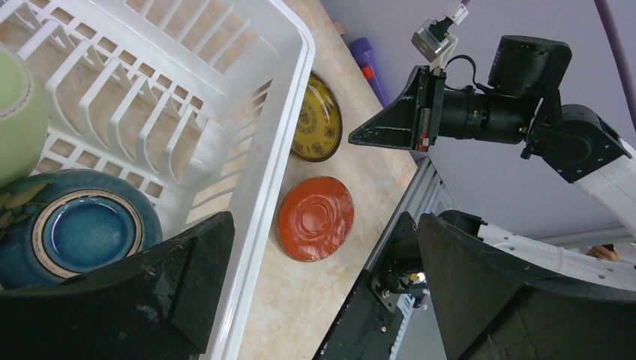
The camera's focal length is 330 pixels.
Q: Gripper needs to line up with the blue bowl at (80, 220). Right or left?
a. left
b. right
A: a
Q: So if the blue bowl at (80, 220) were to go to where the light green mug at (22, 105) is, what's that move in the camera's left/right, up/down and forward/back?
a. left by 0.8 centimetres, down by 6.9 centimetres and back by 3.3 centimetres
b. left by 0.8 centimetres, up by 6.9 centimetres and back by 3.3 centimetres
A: b
